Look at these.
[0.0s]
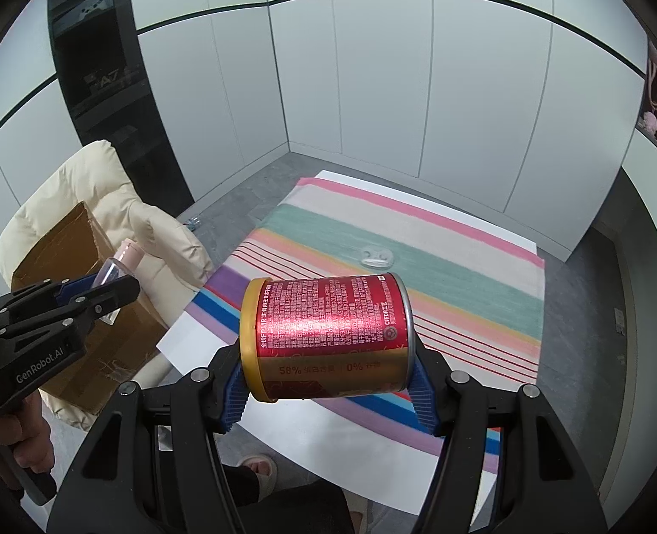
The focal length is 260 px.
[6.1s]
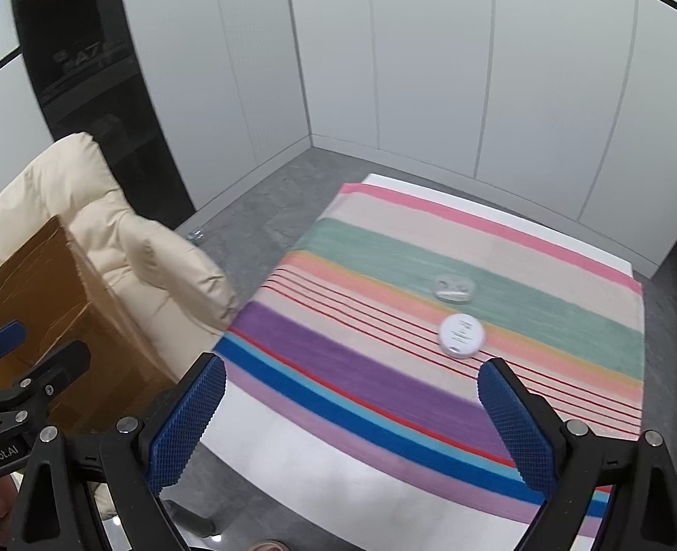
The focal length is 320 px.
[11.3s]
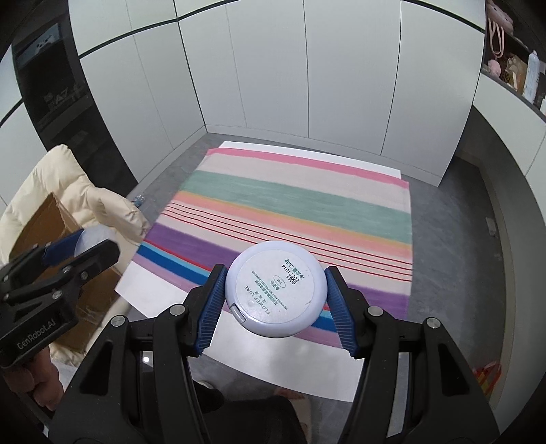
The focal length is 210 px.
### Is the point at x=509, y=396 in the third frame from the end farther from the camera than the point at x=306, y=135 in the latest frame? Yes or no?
no

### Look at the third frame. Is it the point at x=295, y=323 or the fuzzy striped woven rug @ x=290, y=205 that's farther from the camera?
the fuzzy striped woven rug @ x=290, y=205

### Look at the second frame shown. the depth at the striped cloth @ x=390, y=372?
35.0 cm

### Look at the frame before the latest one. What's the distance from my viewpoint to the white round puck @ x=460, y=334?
35.1 cm

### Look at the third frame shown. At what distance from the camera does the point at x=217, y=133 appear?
160.8 cm

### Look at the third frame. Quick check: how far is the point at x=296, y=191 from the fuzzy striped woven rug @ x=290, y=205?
4.3 cm

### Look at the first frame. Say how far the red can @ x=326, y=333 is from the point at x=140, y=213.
60.1 cm

